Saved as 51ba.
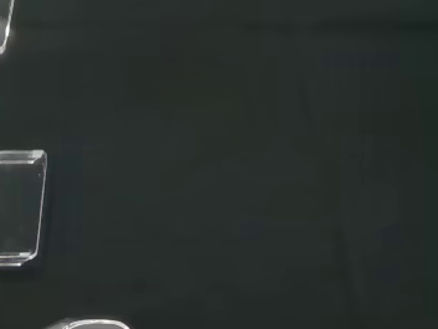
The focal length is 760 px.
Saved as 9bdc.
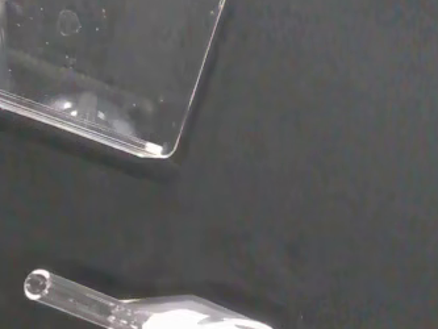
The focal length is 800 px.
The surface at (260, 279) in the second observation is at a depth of thirty-four centimetres.
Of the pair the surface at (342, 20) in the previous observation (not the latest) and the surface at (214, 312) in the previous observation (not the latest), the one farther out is the surface at (342, 20) in the previous observation (not the latest).
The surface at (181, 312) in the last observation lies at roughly thirty-three centimetres from the camera.
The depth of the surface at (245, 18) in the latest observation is thirty-seven centimetres.
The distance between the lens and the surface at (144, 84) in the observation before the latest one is sixty-three centimetres.
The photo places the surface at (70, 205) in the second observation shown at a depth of thirty-three centimetres.
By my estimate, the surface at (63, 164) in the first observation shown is fifty-seven centimetres from the camera.
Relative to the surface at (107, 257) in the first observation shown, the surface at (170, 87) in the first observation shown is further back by eleven centimetres.
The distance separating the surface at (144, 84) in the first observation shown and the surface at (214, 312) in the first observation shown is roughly twenty-two centimetres.
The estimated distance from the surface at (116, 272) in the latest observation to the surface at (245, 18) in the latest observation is thirteen centimetres.
